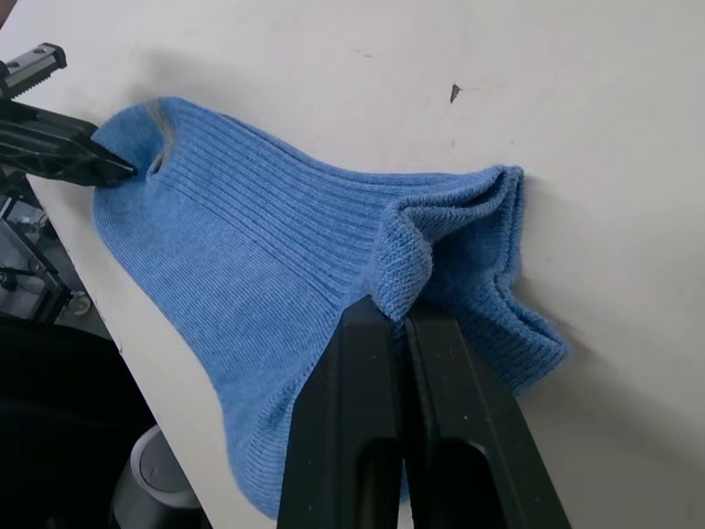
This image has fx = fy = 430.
<question>So which is further, the surface at (x=349, y=308) or the surface at (x=343, y=128)?
1. the surface at (x=349, y=308)
2. the surface at (x=343, y=128)</question>
<answer>2.</answer>
<question>farther from camera: the surface at (x=485, y=265) or the surface at (x=397, y=335)?
1. the surface at (x=485, y=265)
2. the surface at (x=397, y=335)</question>
<answer>1.</answer>
<question>How far does the surface at (x=517, y=262) lie from the point of view of this shot?
1. 10.8 centimeters
2. 5.0 centimeters</question>
<answer>1.</answer>
<question>How far is the surface at (x=432, y=207) from where the picture was taken?
1. 9.6 centimeters
2. 5.5 centimeters</question>
<answer>1.</answer>
<question>Need depth of the surface at (x=322, y=299) from the camera.
1. 35.0 centimeters
2. 21.8 centimeters
3. 13.6 centimeters
4. 56.2 centimeters</question>
<answer>3.</answer>
<question>Judging from the image, how far is the surface at (x=349, y=308) from the surface at (x=343, y=128)?
1. 46.6 centimeters
2. 98.9 centimeters
3. 21.9 centimeters
4. 10.3 centimeters</question>
<answer>4.</answer>
